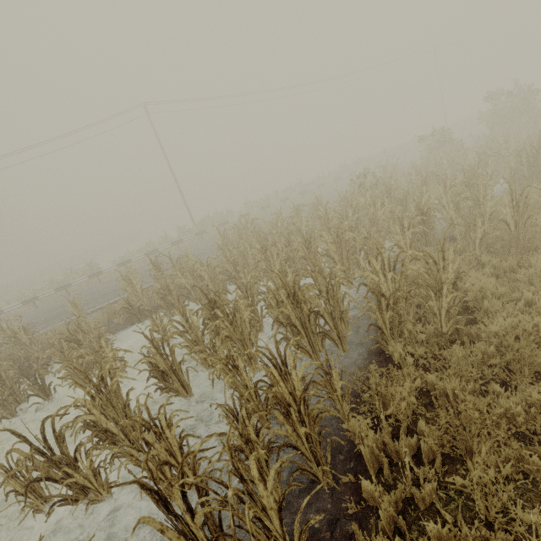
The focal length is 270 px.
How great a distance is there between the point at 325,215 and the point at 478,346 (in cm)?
615

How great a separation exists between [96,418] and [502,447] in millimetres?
4940

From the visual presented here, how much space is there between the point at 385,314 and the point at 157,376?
4.44 meters

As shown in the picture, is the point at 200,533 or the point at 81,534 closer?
the point at 200,533

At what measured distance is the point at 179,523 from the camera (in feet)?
6.96

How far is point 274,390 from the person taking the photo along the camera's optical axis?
3.10 m

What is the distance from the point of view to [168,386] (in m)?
5.21

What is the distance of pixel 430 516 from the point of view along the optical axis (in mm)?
2543

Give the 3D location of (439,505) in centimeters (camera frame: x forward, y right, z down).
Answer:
(260, 162, 225)

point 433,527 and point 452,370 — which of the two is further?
point 452,370

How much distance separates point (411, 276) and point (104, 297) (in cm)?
1417

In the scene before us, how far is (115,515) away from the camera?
380 centimetres

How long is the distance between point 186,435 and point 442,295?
4065 millimetres

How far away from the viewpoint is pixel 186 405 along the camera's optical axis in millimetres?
5379

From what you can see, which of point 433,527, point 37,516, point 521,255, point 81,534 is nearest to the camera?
point 433,527

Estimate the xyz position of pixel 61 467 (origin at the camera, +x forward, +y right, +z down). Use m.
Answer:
(3.78, -2.92, 2.74)

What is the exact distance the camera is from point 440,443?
2.92 metres

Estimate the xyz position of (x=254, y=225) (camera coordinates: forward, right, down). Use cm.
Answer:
(1252, -72, -209)

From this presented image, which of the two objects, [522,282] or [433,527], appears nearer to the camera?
[433,527]

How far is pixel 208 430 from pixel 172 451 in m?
1.25

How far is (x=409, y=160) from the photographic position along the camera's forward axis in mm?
25547

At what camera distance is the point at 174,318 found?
9633mm

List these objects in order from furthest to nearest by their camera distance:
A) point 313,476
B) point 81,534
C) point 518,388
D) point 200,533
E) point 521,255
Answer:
point 521,255
point 81,534
point 518,388
point 313,476
point 200,533
